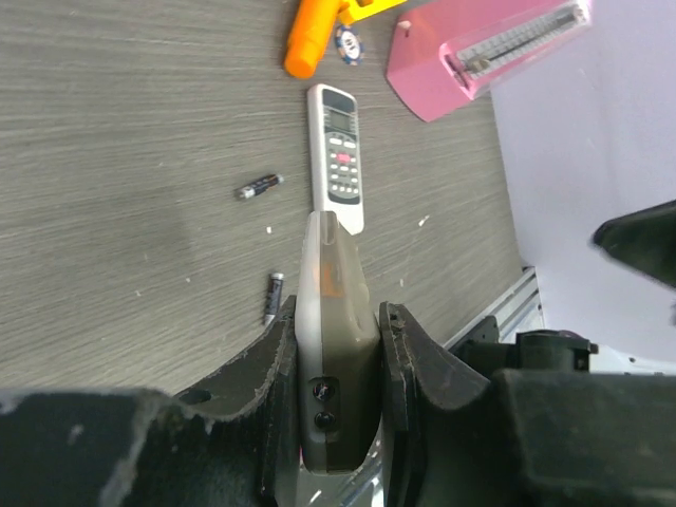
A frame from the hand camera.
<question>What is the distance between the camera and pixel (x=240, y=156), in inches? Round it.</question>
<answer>14 inches.</answer>
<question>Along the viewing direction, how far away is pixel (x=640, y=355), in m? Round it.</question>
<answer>0.72 metres.</answer>
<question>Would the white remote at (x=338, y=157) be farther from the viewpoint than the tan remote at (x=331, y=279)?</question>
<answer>Yes.</answer>
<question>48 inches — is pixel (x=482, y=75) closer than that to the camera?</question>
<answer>Yes.</answer>
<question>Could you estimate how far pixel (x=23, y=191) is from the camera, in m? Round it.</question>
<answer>0.25 metres.</answer>
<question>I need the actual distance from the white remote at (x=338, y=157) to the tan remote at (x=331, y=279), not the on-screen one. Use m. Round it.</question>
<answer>0.30 metres.</answer>
